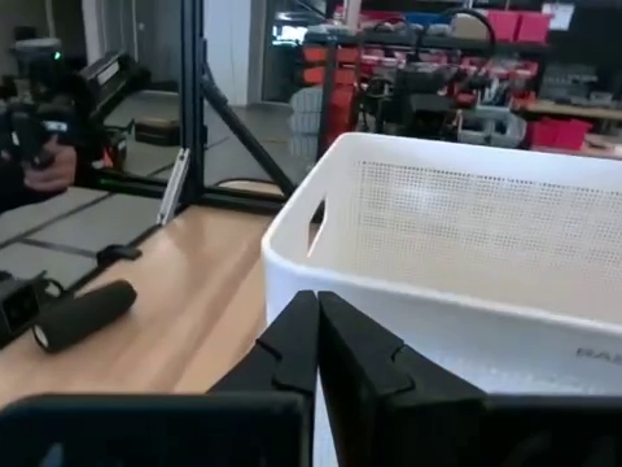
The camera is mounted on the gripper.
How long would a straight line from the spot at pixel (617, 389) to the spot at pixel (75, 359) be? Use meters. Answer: 0.419 m.
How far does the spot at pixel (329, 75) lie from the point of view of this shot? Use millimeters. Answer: 2439 mm.
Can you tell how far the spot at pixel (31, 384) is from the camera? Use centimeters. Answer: 35.6 cm.
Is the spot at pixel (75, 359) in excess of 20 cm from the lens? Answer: Yes.
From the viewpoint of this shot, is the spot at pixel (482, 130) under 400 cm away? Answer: Yes.
